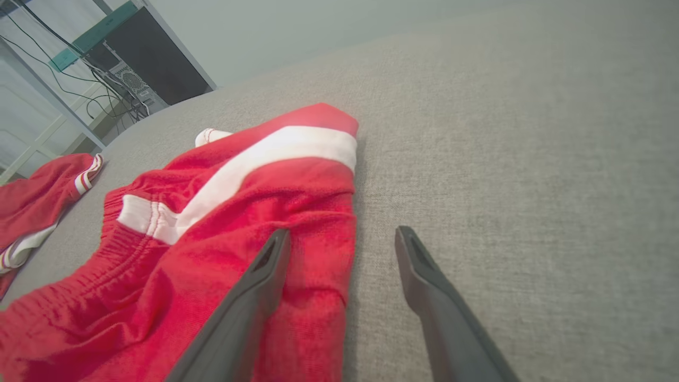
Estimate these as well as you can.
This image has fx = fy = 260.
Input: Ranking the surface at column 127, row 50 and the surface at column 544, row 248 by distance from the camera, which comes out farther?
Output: the surface at column 127, row 50
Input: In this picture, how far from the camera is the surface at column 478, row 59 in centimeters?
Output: 17.5 cm
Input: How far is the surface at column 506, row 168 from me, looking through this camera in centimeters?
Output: 11.5 cm
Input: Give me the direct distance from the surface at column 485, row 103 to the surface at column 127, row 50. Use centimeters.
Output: 122.1 cm
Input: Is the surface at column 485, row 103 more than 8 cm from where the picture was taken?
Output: yes
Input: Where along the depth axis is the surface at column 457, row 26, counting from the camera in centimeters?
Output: 21.5 cm
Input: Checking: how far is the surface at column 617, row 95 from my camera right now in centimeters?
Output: 11.7 cm
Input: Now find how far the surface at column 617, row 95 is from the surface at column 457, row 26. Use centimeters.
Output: 13.8 cm
